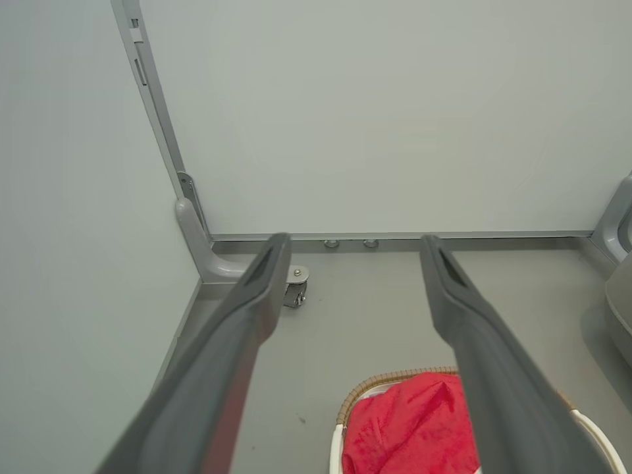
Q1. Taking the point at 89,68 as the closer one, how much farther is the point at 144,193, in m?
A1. 0.111 m

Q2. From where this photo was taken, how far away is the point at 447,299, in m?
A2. 0.081 m

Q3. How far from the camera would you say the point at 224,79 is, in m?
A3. 0.533 m

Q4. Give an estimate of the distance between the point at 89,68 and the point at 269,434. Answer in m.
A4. 0.535 m

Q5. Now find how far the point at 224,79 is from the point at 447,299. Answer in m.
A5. 0.563 m

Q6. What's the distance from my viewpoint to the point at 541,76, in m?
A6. 0.506 m

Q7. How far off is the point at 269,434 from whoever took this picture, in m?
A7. 0.502 m

